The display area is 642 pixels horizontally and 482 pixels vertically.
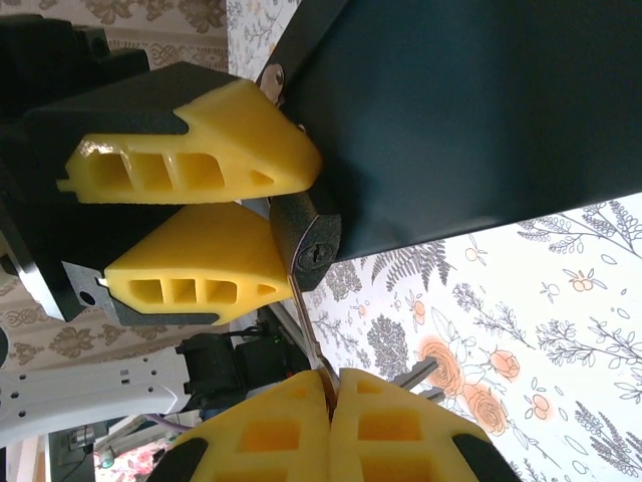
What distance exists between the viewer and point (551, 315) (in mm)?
196

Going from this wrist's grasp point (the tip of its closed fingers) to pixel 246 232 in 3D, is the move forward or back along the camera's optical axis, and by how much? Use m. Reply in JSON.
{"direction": "forward", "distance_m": 0.044}

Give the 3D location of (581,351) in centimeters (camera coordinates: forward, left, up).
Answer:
(18.5, -12.3, -5.3)

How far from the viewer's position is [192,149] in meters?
0.098

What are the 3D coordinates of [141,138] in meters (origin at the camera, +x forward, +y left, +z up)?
(0.096, 0.045, 0.025)

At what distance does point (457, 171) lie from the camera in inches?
3.13

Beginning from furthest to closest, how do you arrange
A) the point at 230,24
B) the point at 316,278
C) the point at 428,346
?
the point at 230,24
the point at 428,346
the point at 316,278

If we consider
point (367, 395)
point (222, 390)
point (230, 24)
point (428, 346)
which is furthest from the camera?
point (230, 24)

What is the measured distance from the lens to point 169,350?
0.449m

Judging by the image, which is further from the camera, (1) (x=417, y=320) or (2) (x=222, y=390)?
(2) (x=222, y=390)

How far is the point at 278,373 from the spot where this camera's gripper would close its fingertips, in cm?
44.7

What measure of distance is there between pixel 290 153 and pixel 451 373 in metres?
0.216

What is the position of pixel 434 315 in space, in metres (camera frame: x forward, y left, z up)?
(0.272, -0.077, -0.052)

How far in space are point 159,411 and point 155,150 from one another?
420 mm

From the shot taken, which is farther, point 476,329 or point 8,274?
point 476,329

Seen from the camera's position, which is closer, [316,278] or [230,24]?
[316,278]

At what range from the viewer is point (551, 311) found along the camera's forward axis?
196 millimetres

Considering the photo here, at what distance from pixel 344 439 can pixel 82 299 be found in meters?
0.112

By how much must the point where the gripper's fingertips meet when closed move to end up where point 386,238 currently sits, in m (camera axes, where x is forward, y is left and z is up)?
(0.010, -0.015, 0.036)

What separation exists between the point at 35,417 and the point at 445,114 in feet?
1.433

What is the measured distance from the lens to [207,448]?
0.197 feet

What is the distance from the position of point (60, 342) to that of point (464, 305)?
72.5cm

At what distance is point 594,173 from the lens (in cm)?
6.5

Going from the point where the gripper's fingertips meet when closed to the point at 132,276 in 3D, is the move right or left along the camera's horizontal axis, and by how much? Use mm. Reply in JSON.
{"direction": "left", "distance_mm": 60}

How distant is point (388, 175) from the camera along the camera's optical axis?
97 mm

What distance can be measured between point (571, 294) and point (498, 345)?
5.8 cm

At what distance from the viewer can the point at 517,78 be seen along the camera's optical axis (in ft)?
0.223
